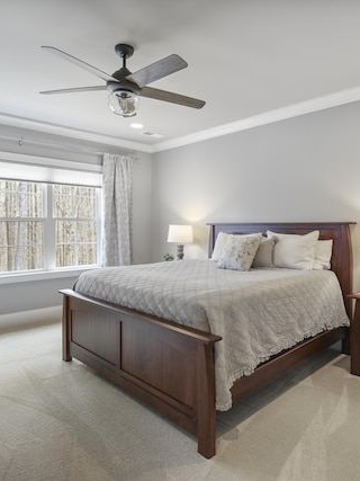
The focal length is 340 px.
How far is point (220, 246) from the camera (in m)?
4.262
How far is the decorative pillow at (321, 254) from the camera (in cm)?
348.6
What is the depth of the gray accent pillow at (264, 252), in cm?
369.5
